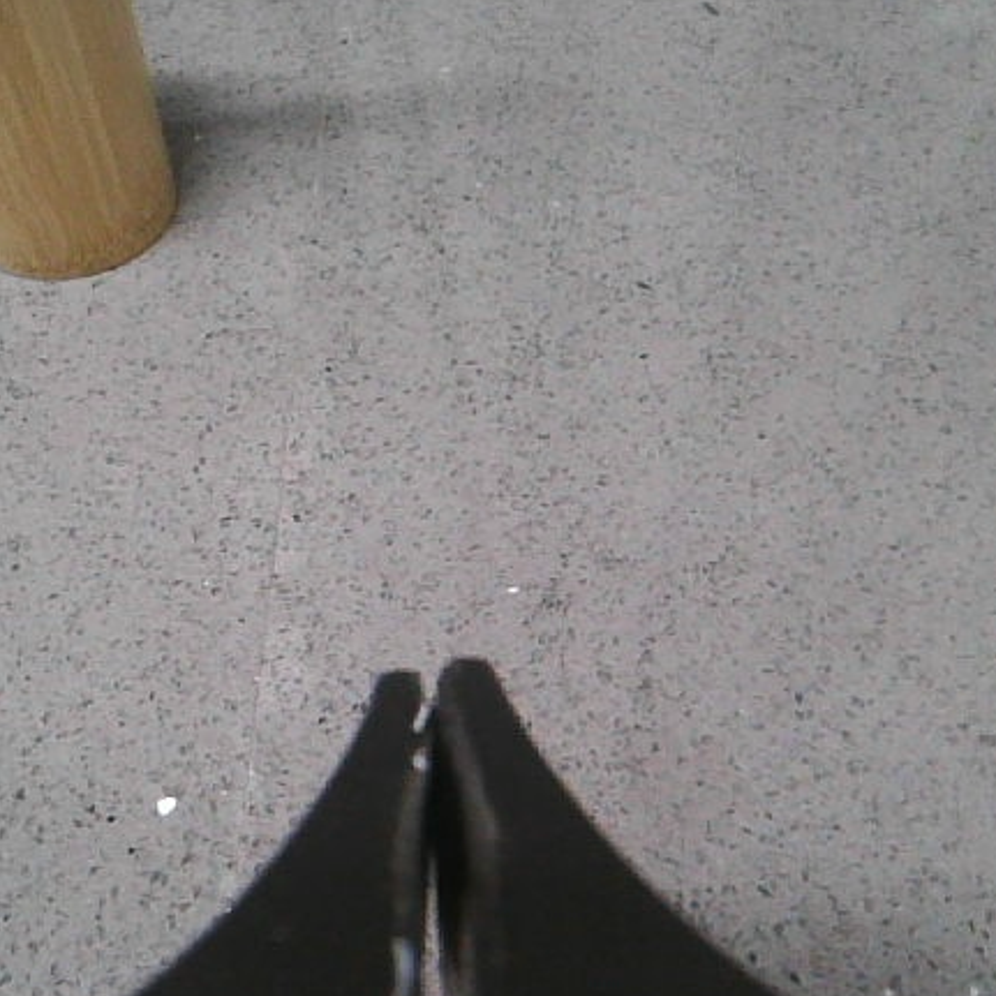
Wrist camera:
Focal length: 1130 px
How far must the end effector move forward until its tips are level with the bamboo holder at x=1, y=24? A rough figure will do. Answer in a sentence.
In the gripper's forward direction, the gap from the tips to the bamboo holder measures 25cm.
What two moves in the plane perpendicular to the gripper's axis would put the TCP in line with the bamboo holder? A rough figure will do. Answer in a sentence.
The lateral and vertical move bringing the gripper in line with the bamboo holder is 13cm to the left and 7cm up.
